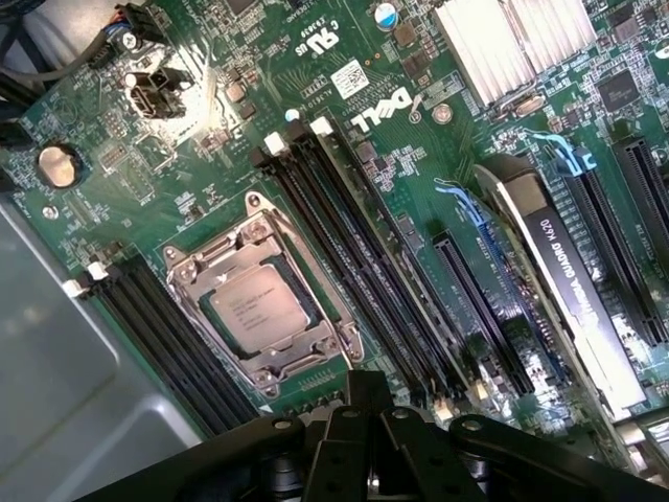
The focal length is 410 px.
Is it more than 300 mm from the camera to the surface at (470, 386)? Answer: no
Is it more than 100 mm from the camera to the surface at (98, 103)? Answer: yes
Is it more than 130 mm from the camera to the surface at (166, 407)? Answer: yes
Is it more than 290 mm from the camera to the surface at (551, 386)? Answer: no
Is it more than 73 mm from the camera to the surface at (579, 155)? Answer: yes
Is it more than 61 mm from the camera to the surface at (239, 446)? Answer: yes
